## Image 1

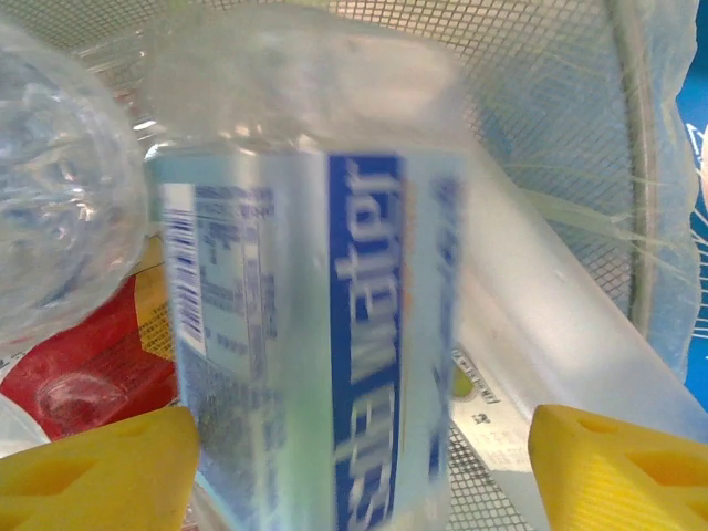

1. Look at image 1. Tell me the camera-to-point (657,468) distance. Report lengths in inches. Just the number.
2.8
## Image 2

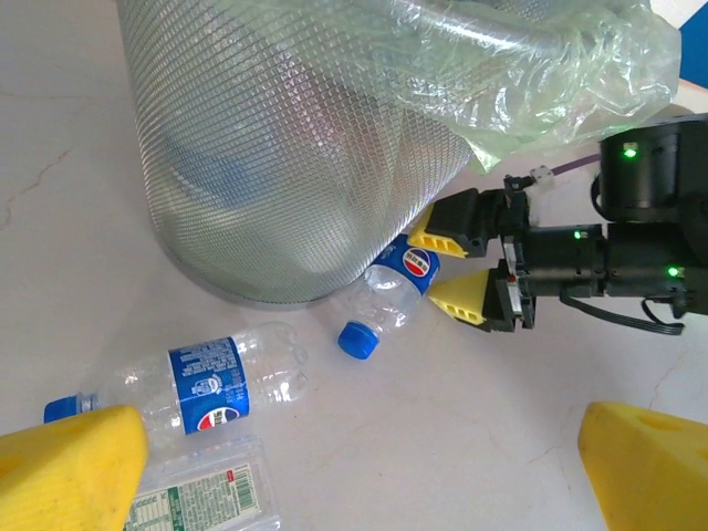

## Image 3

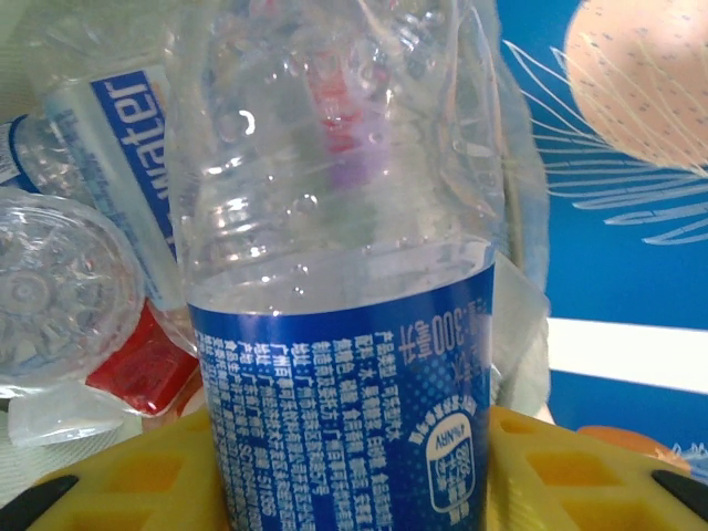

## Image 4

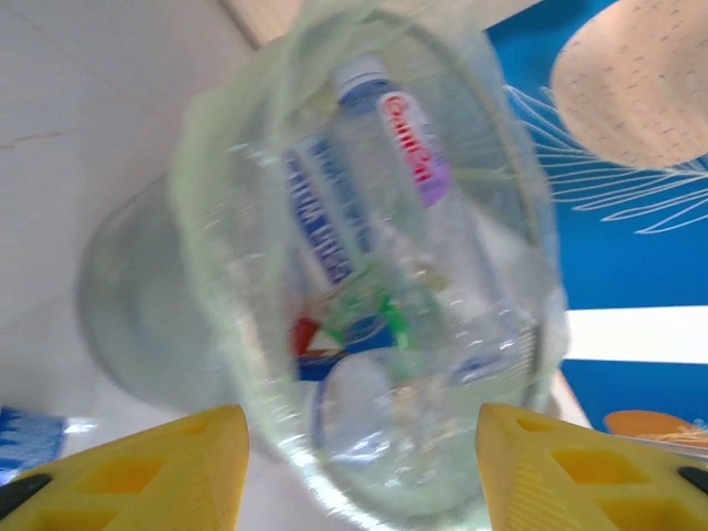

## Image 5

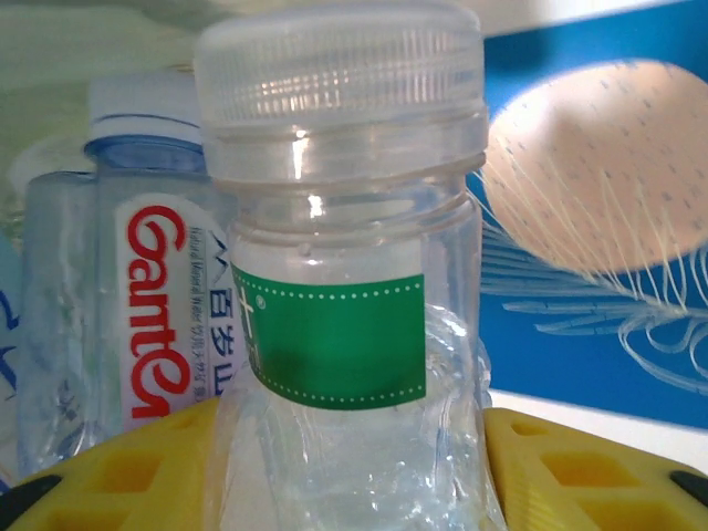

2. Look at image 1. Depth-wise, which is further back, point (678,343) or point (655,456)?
point (678,343)
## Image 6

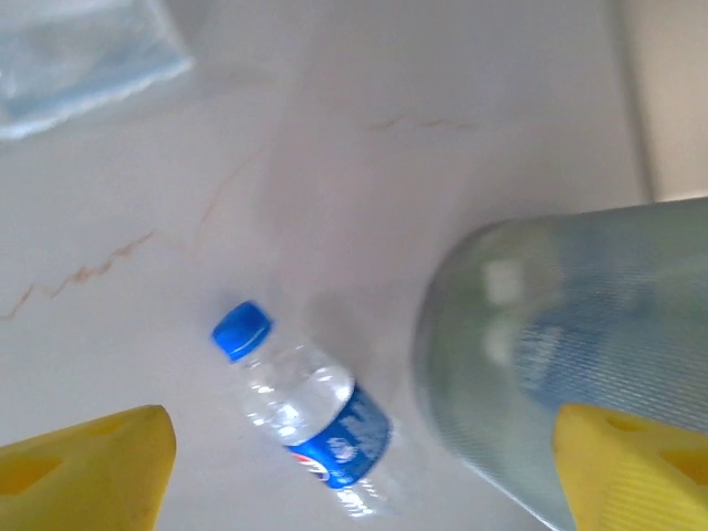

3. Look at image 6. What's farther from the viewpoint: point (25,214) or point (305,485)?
point (305,485)
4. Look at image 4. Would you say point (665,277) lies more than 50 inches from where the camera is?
no
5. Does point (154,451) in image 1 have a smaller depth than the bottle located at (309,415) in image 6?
yes
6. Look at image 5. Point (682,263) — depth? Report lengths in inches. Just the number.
12.8
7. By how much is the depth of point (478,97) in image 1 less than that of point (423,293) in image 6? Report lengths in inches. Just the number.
5.6
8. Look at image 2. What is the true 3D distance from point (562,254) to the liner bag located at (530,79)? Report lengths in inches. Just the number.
7.2
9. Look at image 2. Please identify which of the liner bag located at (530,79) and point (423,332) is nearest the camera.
liner bag located at (530,79)
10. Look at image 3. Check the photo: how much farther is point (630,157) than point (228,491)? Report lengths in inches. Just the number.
11.8
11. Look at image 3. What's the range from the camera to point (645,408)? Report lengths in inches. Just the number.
24.1
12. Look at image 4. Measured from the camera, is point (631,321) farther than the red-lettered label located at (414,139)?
yes
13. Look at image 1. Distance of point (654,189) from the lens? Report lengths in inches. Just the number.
6.9
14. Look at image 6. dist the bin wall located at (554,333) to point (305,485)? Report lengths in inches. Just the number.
7.3
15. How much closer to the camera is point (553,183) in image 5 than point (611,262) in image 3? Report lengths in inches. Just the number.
5.3
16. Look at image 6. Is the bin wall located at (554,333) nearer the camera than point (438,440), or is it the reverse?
bin wall located at (554,333)
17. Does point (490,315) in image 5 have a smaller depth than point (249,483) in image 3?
no
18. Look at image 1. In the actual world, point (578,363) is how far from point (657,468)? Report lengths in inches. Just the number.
2.1
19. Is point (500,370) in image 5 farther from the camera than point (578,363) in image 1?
yes
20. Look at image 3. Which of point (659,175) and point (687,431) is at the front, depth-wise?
point (659,175)
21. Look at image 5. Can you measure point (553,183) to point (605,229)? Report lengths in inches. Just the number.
2.2
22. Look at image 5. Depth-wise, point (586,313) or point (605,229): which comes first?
point (605,229)
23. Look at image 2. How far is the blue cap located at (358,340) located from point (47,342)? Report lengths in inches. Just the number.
8.8
